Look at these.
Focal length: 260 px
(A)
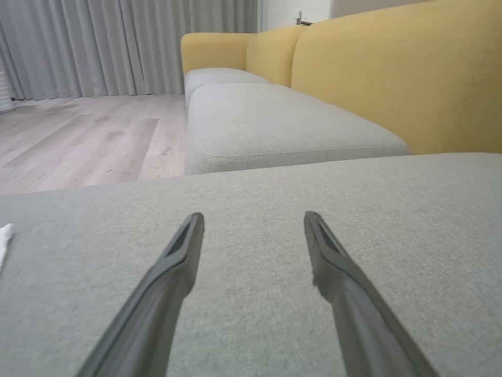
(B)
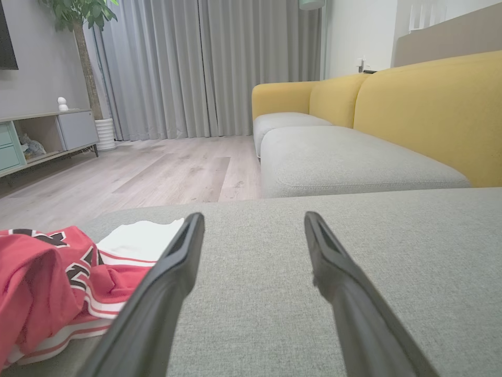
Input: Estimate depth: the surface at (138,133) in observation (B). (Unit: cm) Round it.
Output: 371 cm
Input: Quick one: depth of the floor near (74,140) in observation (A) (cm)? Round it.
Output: 165 cm
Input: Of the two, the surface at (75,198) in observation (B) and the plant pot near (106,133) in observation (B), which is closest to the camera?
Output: The surface at (75,198) in observation (B)
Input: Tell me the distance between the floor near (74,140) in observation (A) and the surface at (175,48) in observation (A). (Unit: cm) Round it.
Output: 206 cm
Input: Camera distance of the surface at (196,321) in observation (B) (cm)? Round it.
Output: 22 cm
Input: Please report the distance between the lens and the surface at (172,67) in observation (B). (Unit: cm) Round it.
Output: 347 cm
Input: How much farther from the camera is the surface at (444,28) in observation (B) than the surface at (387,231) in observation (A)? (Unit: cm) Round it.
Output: 104 cm
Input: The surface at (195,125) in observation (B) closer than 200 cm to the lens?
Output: No
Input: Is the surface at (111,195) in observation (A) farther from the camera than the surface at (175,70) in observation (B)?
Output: No
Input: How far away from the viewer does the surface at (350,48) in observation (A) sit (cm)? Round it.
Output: 97 cm
